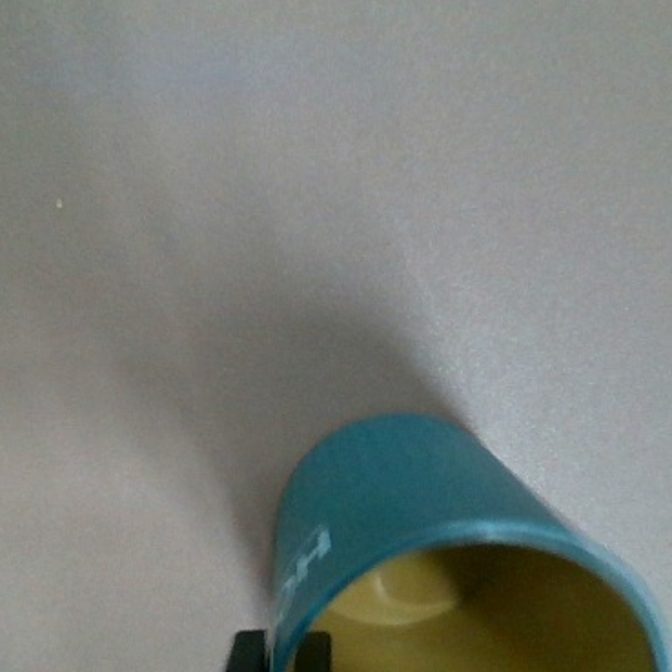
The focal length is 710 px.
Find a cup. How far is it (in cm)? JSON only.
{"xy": [468, 609], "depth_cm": 22.6}
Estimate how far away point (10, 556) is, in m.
0.221
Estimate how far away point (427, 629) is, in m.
0.226
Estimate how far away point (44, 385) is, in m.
0.209
